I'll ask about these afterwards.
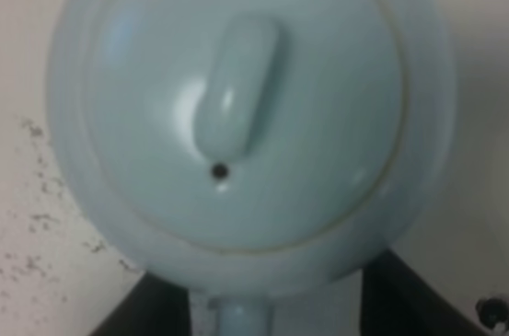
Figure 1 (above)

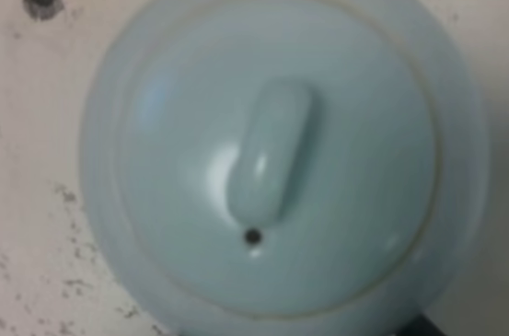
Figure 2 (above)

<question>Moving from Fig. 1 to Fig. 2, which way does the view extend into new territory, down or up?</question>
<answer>Up</answer>
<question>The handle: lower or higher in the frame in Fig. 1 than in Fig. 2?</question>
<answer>Higher</answer>
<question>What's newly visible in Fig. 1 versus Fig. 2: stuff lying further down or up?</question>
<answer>Down</answer>
